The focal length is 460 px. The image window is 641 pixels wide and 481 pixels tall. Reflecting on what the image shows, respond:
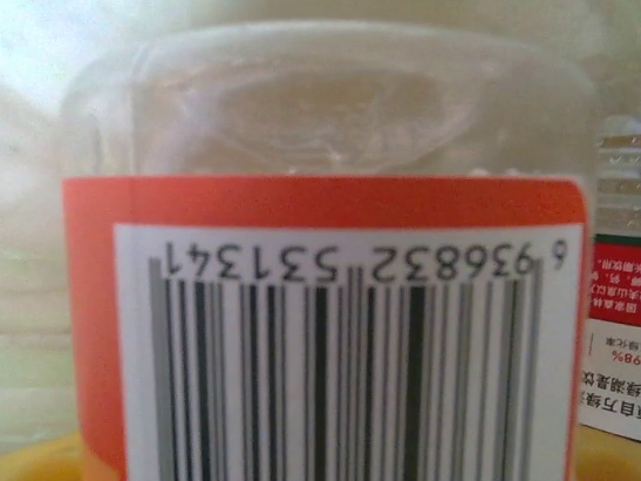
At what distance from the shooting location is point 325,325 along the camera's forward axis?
6.3 centimetres

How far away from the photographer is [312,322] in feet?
0.207

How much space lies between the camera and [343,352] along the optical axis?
0.209 ft

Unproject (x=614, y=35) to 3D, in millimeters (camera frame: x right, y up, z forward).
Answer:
(197, 137, 314)

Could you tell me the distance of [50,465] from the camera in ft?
0.223

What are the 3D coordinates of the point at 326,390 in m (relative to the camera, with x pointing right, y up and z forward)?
(0.001, -0.021, 0.064)

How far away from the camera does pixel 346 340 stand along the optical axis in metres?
0.064

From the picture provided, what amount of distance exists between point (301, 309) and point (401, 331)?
14 mm

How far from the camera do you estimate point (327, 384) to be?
64mm

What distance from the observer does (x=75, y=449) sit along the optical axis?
68mm

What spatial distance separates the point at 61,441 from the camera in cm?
7.1

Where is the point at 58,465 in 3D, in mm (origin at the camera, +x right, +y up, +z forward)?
(-40, -34, 69)

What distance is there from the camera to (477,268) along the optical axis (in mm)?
65
